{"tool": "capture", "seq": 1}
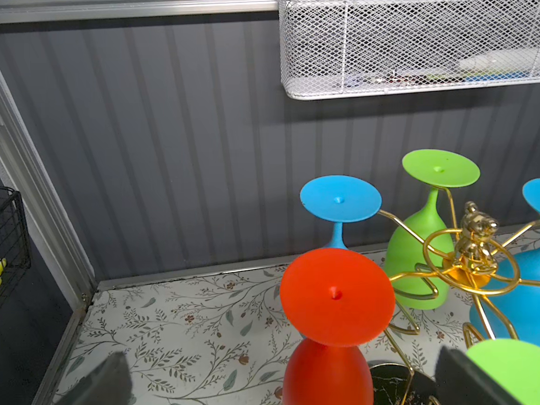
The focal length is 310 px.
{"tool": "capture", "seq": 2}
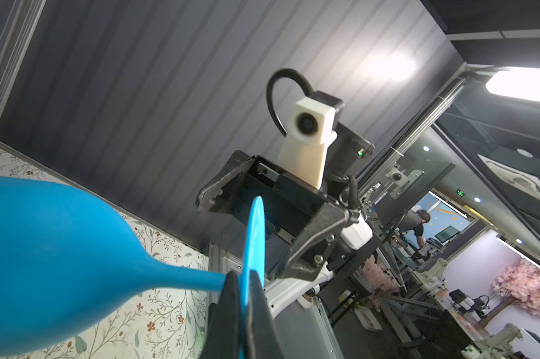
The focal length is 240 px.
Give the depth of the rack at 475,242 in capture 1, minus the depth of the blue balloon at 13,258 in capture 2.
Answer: 5.6 inches
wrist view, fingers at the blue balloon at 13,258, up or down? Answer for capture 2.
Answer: up
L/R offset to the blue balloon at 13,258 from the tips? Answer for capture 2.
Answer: left 3.4 inches
